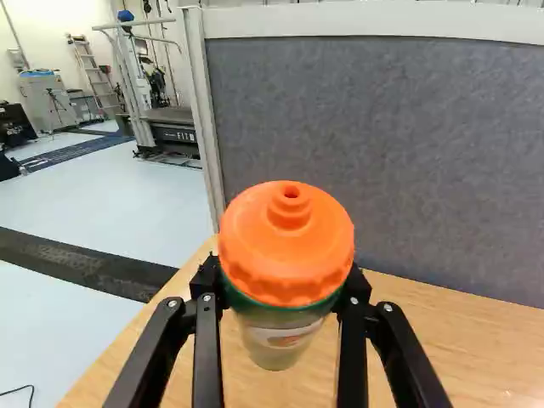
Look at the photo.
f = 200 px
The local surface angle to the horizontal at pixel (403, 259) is 87 deg.
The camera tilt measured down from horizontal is 32 deg.
